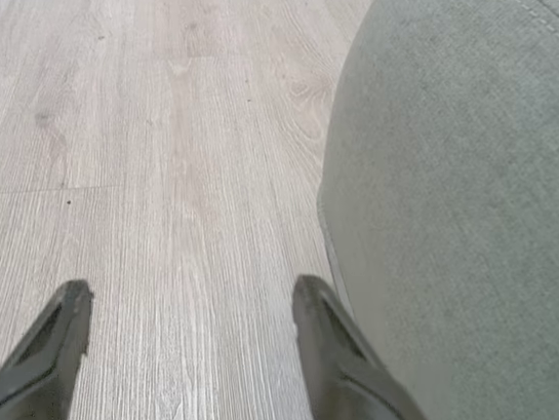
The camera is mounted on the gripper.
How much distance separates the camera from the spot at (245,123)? 73.7 cm.
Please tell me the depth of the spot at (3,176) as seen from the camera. 62.8 cm.
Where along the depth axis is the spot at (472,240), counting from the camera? 22.5 cm.
